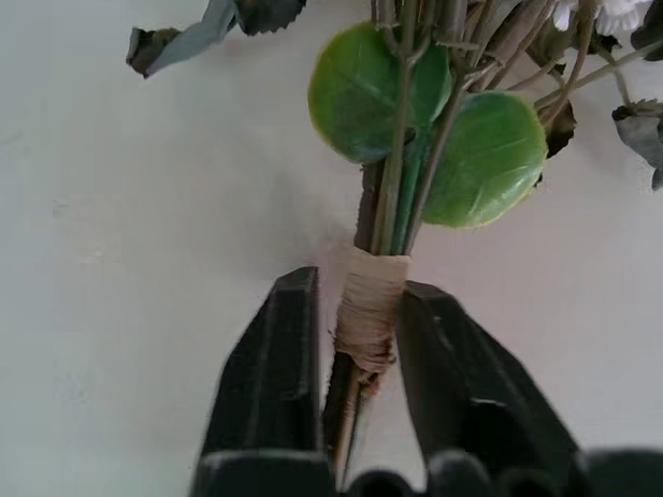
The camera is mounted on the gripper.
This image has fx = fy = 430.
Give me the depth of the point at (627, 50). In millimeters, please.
Roughly 133 millimeters.
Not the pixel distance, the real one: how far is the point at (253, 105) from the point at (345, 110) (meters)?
Roughly 0.045 meters.
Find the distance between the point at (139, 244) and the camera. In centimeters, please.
Roughly 12.3 centimeters.
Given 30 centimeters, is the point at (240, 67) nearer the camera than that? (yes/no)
Yes.
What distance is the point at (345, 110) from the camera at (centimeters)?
Roughly 9.0 centimeters.
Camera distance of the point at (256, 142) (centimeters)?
Roughly 12.5 centimeters.
